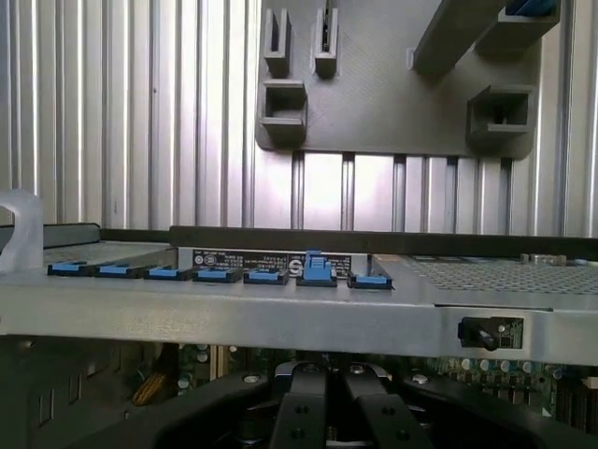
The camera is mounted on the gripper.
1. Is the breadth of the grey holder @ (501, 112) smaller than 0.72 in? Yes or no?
No
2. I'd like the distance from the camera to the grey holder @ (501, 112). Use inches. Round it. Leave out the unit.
10
